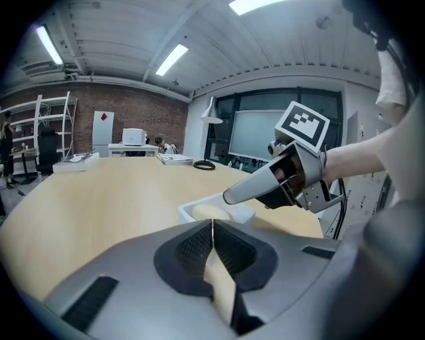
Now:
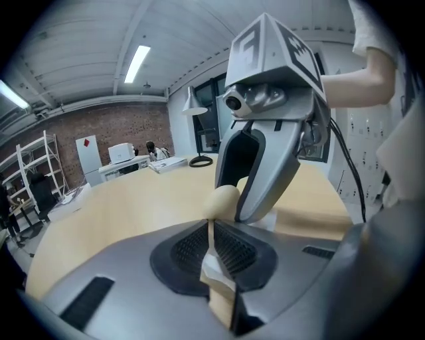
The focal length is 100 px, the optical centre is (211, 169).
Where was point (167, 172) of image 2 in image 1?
[172, 166]
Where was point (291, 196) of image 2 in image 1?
[274, 213]
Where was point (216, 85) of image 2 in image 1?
[238, 101]
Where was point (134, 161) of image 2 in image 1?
[143, 148]
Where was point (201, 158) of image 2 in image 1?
[205, 162]
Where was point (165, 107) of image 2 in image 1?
[185, 108]
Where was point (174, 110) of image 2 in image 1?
[194, 113]
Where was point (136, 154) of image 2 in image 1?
[147, 142]
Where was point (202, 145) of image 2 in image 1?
[211, 153]
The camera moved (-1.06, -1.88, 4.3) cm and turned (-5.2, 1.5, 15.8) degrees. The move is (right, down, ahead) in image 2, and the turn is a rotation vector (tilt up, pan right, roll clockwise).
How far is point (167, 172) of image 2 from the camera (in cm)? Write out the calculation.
Match in image 1: (172, 166)
Lens distortion: small
With the camera's turn undone = (172, 166) rotated by (5.2, -1.5, -15.8) degrees = (168, 168)
Parallax in y = 168 - 172 = -4 px, too small to triangulate
Depth by eye ≈ 51.3 cm
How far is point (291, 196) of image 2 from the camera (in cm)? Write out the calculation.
Match in image 1: (274, 213)
Lens distortion: too large to triangulate
Depth by eye ≈ 21.8 cm
